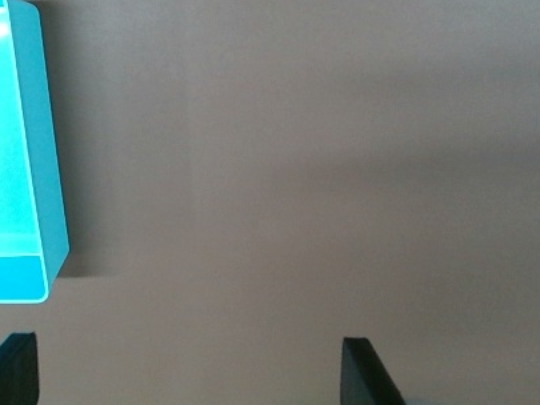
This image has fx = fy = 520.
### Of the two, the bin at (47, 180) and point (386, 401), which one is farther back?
the bin at (47, 180)

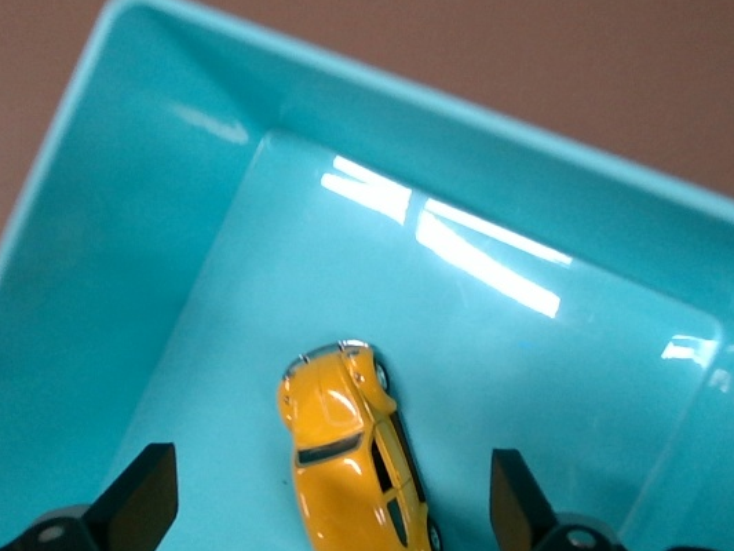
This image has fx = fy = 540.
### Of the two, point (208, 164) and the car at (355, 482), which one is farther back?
point (208, 164)

